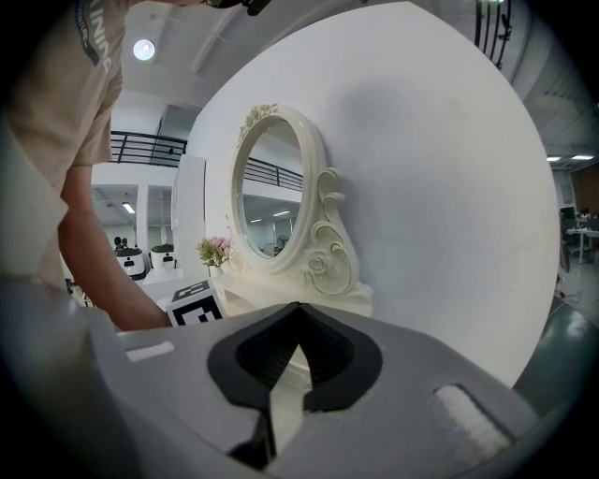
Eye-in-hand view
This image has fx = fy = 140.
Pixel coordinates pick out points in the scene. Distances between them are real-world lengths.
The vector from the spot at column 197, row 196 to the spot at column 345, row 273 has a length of one hundred forty-five centimetres.
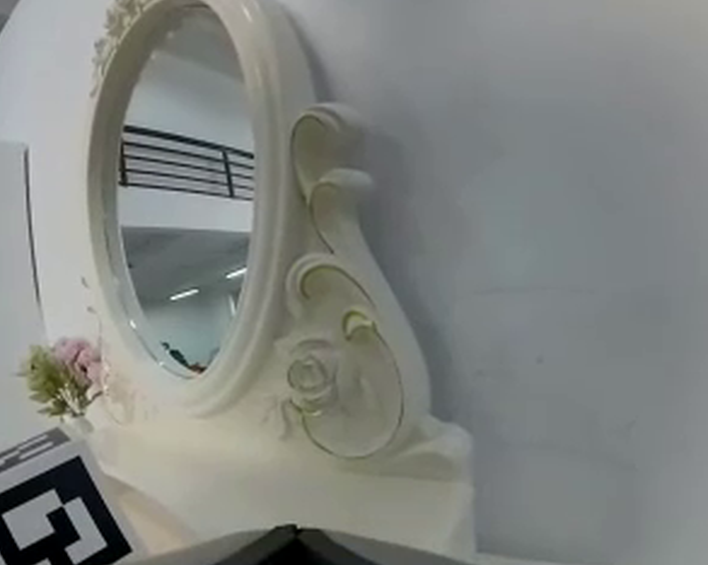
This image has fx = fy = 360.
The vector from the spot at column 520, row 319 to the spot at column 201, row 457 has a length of forty-two centimetres.
